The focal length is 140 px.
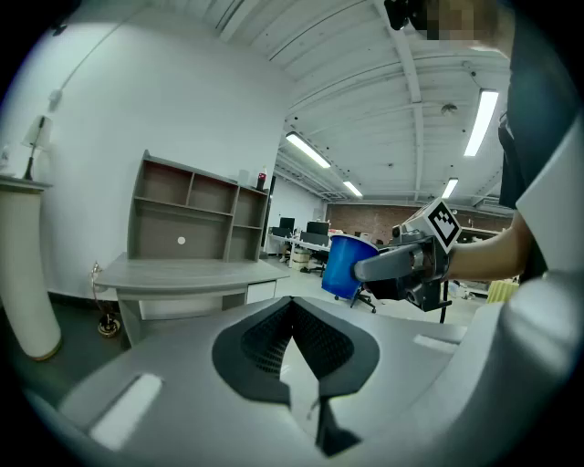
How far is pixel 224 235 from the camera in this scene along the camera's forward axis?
0.983 m

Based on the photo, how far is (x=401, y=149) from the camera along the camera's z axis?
6.887ft

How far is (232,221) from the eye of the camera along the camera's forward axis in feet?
3.014

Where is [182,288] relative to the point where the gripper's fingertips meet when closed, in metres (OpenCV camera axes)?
(-0.472, 0.190, 0.360)

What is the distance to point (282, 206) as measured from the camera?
444.4cm

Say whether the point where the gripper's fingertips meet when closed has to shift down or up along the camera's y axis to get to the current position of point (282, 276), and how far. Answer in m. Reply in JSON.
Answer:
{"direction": "down", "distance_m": 0.241}

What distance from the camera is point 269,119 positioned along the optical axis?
1.144 m

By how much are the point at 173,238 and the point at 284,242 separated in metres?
3.380

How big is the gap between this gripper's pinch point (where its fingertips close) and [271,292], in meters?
0.844

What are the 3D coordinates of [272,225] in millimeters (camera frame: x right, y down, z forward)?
(-624, -177, 4246)

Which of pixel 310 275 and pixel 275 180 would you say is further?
pixel 275 180

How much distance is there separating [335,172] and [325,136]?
1.317 metres

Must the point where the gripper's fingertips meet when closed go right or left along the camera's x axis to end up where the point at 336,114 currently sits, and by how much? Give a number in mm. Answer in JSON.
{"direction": "right", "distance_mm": 697}

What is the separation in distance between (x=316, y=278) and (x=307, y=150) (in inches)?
105.26

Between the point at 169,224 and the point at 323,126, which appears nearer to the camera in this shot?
the point at 169,224

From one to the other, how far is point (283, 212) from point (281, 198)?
0.482 metres

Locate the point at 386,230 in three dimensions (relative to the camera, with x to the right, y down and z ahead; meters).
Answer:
(3.437, -0.041, 4.480)

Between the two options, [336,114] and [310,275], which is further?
[310,275]

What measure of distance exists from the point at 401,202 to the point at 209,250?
573.7cm

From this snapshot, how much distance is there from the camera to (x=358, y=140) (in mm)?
2259

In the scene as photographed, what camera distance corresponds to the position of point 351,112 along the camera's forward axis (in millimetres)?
1653

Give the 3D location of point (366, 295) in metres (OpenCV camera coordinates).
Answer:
(1.322, 1.142, 2.168)

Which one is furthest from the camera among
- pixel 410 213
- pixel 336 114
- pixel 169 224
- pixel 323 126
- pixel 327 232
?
pixel 410 213

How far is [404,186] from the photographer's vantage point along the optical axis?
3.465 metres

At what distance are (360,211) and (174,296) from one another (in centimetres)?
570.2

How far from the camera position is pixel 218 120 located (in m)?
0.825

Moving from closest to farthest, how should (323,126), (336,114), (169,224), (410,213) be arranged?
(169,224) < (336,114) < (323,126) < (410,213)
